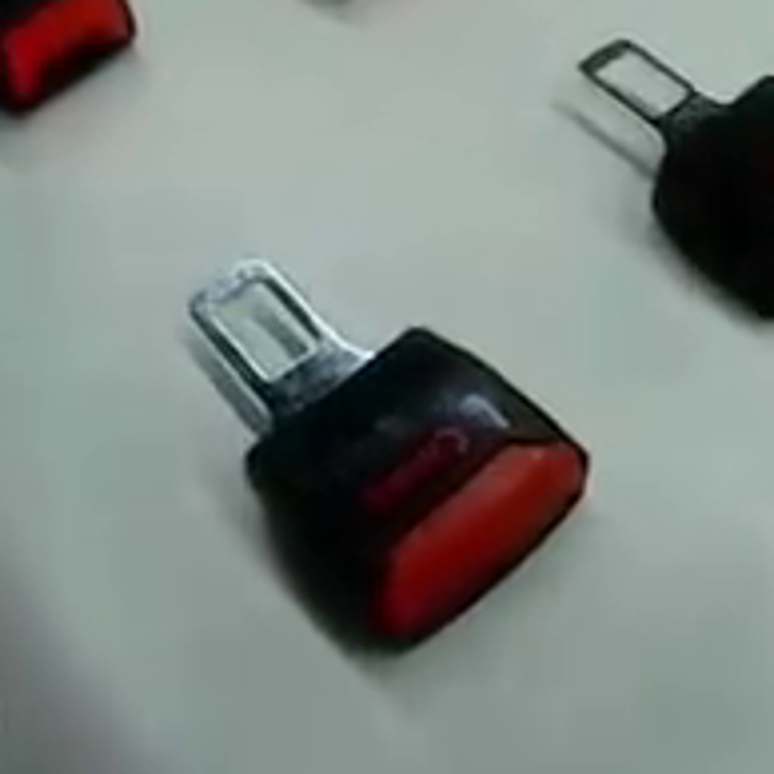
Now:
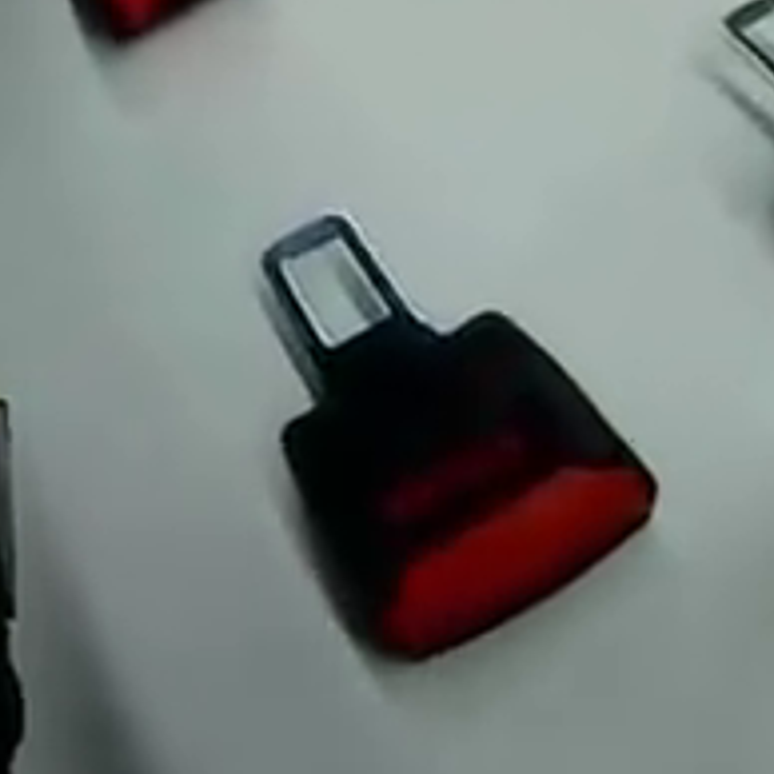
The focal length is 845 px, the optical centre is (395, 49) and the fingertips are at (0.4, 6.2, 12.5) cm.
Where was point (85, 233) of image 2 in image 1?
[4, 298]
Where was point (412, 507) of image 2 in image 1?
[389, 494]
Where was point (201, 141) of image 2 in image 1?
[103, 207]
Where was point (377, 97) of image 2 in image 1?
[267, 155]
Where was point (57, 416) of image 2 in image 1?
[6, 469]
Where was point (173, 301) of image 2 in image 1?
[102, 352]
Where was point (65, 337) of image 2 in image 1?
[1, 395]
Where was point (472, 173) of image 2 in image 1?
[367, 215]
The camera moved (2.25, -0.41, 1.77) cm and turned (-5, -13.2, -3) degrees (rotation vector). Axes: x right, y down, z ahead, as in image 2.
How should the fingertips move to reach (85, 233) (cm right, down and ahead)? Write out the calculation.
In image 1: (4, 298)
Lens distortion: too large to triangulate
Depth by eye ~ 20.2 cm
Right of the camera ~ -7.9 cm
Down from the camera ~ 4.7 cm
From the fingertips = (right, down, depth) - fingertips = (-7.9, 4.7, 20.2) - (0.4, 6.2, 12.5) = (-8.3, -1.5, 7.7) cm
Is that point where the fingertips would close? no
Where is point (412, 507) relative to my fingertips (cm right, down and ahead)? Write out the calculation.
In image 1: (389, 494)
Lens distortion: significant, but it mostly cancels in the depth
With the camera's turn undone = (389, 494) rotated by (5, 13.2, 3) degrees = (562, 416)
Shift in x = 562 - 412 = 150 px
Pixels from centre = 562 - 395 = 167 px
Depth = (focal length * move right - pixels from centre * move ahead) / shift = (845 * 2.25 - 167 * 1.77) / 150 = (1901.25 - 295.59) / 150 = 1605.66 / 150 = 10.7 cm
Right of the camera ~ 0.2 cm
Down from the camera ~ 6.5 cm
From the fingertips = (right, down, depth) - fingertips = (0.2, 6.5, 10.7) - (0.4, 6.2, 12.5) = (-0.2, 0.3, -1.8) cm
Is that point where the fingertips would close? yes
